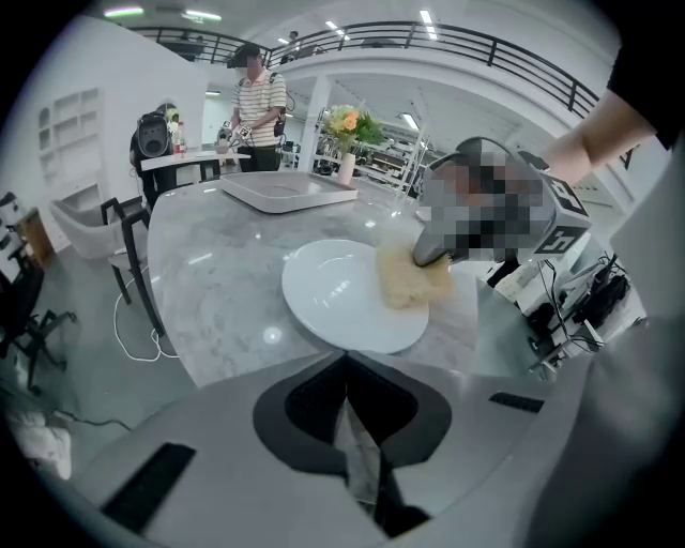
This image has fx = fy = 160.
is the spot at pixel (415, 314) nearer to camera compared to the spot at pixel (416, 336)
A: No
B: Yes

A

How much distance separates the camera from the spot at pixel (271, 149)?
A: 43.4 in
B: 15.0 in
C: 25.5 in
D: 8.8 in

A

Report the depth value at the spot at pixel (387, 279).
A: 3.2 in
B: 6.6 in

B

Please tell me the depth of the plate at (331, 294) as seen from the camera.
A: 1.4 in
B: 6.0 in
C: 3.6 in
D: 2.2 in

B

In this image, which is closer: the spot at pixel (302, 293) or the spot at pixel (401, 262)?
A: the spot at pixel (302, 293)
B: the spot at pixel (401, 262)

A

How far is the plate at (331, 294) to the spot at pixel (401, 262)?
A: 1.0 in
B: 3.3 in
C: 6.0 in
D: 1.8 in

B

In three-dimensional space, how far apart are the spot at pixel (271, 149) and the spot at pixel (260, 262)?
A: 277.1 in
B: 127.9 in
C: 59.1 in
D: 27.3 in

C

